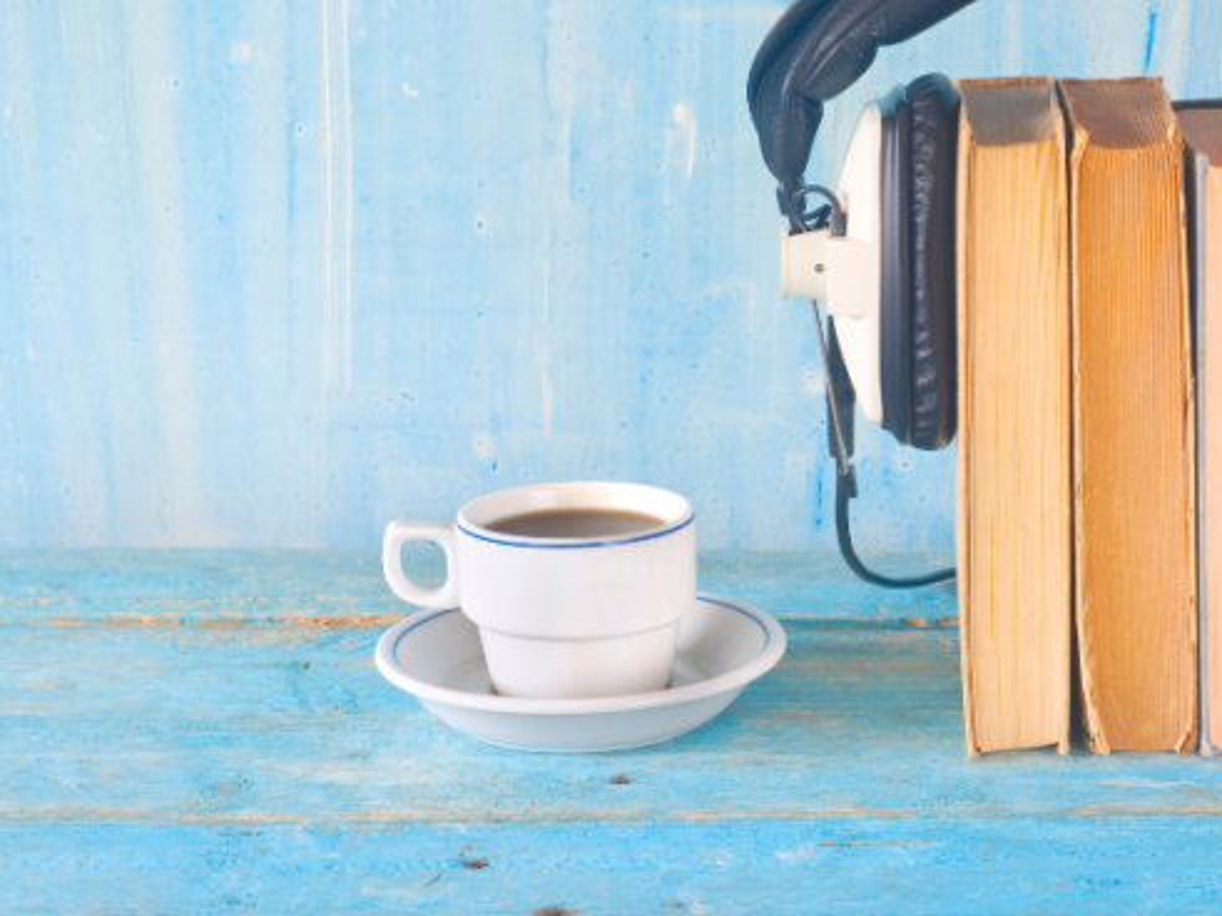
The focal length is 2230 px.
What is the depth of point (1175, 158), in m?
0.606
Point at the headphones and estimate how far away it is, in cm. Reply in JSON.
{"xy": [924, 123], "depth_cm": 61.9}
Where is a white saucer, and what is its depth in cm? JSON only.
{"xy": [583, 725], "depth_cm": 63.8}
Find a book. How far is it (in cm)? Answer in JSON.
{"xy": [1011, 414], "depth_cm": 61.6}
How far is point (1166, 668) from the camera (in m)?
0.626
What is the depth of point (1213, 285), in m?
0.609
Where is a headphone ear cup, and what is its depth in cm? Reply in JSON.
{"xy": [919, 260], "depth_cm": 62.2}
